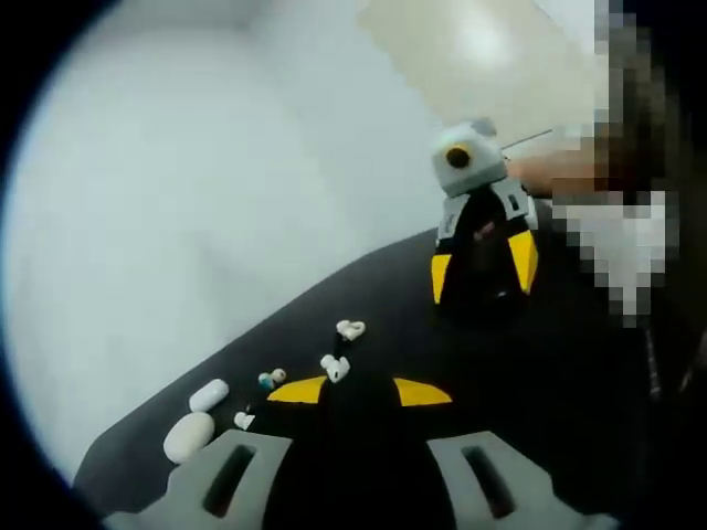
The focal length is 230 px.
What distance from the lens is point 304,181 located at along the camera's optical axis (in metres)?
0.85

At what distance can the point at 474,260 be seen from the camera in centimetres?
20.3

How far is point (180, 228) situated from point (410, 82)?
0.81 meters

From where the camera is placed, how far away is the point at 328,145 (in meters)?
0.81

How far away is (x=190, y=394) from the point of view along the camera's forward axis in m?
0.26

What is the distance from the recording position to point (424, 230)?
770 mm

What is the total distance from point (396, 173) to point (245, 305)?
2.059 ft

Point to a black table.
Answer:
(363, 286)

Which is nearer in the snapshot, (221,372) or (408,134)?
(221,372)

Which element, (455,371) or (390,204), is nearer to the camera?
(455,371)

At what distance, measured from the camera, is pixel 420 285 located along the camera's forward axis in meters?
0.28

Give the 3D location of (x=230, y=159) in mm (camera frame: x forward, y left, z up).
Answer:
(637, 441, 378)

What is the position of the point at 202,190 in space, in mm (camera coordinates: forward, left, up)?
(558, 477, 244)

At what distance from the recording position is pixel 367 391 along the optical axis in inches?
5.40

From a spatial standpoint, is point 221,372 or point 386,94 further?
point 386,94

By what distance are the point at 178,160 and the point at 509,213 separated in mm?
824

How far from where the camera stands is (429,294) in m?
0.24

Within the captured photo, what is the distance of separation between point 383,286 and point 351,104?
0.71 m
